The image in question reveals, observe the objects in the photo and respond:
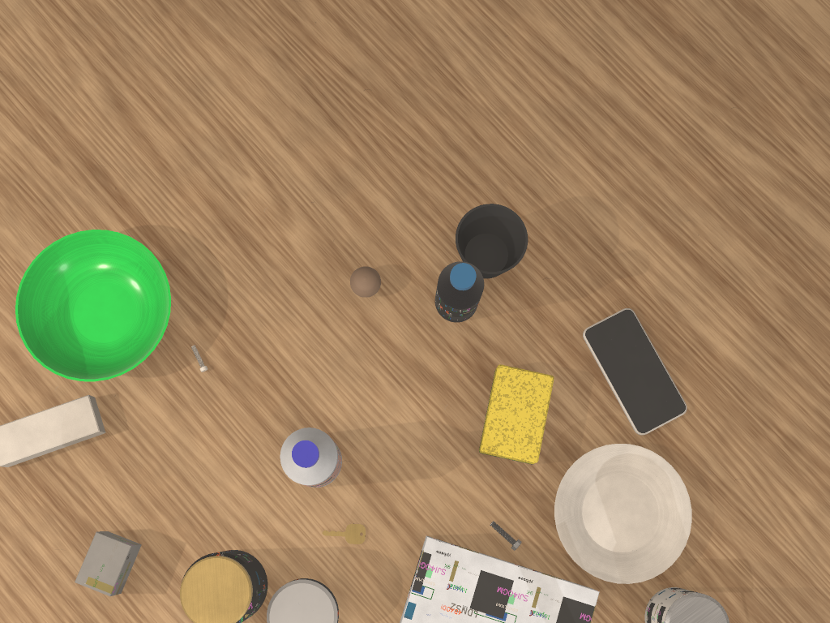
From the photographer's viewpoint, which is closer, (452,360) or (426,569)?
(426,569)

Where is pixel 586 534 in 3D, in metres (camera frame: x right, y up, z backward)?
(0.212, -0.276, -1.336)

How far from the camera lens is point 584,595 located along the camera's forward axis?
4.144 ft

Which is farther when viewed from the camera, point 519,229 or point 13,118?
point 13,118

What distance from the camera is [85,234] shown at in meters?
1.35

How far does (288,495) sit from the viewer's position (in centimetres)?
134.4

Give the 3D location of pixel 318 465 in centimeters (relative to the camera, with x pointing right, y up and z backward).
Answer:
(-10.9, -17.4, -122.1)

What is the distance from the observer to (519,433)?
132.4 cm

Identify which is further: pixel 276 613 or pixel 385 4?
pixel 385 4

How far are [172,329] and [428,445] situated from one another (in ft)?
1.18

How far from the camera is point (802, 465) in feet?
4.46

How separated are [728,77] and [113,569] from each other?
1013 millimetres

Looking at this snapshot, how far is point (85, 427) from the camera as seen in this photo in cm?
132.7

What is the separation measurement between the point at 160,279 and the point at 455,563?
0.51m

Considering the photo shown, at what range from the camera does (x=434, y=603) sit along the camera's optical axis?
1.26 m

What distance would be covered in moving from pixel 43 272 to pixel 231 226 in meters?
0.24

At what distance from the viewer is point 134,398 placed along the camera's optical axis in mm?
1364

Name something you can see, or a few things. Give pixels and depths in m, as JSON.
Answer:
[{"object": "bottle", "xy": [310, 457], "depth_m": 1.198}, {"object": "plate", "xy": [622, 513], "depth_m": 1.342}]
